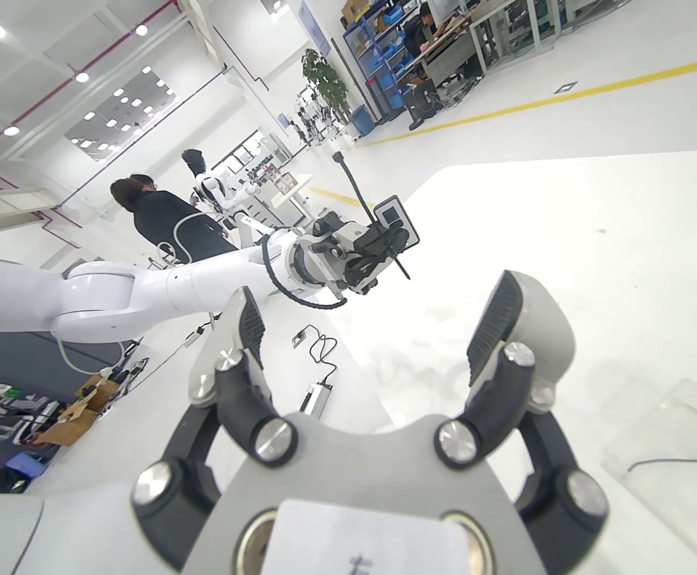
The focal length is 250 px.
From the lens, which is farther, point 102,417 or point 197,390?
point 102,417

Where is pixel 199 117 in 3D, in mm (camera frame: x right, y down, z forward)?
(-3435, -3045, 4900)

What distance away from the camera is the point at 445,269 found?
48.6 centimetres

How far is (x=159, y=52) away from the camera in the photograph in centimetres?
449.3

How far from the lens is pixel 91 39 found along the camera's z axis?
397.0 centimetres

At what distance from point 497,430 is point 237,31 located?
687.6 cm

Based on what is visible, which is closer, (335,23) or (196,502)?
(196,502)

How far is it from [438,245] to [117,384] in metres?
4.869

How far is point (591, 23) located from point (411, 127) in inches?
80.65

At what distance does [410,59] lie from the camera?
3.839 m

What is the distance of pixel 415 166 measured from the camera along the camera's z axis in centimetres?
272.9

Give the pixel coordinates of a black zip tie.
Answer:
[359,190]

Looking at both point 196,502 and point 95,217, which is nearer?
point 196,502

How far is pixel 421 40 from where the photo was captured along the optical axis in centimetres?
349.7

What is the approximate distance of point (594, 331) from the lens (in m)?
0.283

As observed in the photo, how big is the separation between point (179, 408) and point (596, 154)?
354.1 centimetres

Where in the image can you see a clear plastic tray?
(669, 414)

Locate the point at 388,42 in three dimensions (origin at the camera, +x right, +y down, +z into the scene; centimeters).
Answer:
(30.9, -365.2, 392.4)

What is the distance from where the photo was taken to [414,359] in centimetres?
39.4
